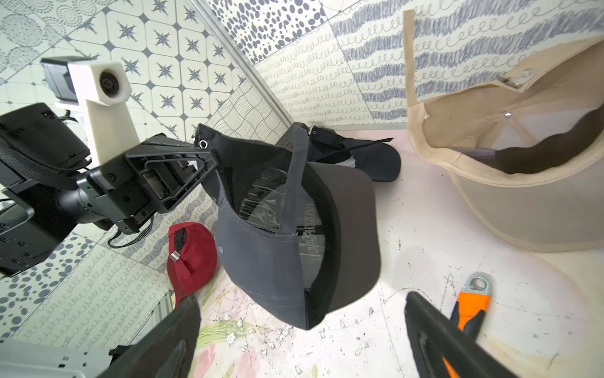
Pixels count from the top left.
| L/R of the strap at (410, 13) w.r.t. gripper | right |
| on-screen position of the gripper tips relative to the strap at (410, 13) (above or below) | below |
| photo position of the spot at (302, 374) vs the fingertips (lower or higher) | lower |
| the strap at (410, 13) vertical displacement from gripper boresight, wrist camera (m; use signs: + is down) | -0.163 |
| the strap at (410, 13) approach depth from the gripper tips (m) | 0.342 |
